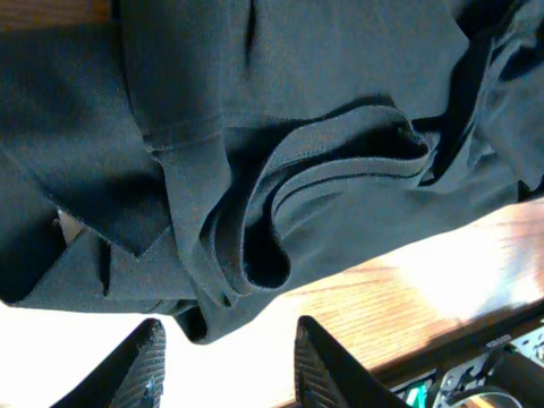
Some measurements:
Operator: Say whether the black fabric garment at pixel (262, 137) is less than 30 cm from the pincer tips.
Robot: Yes
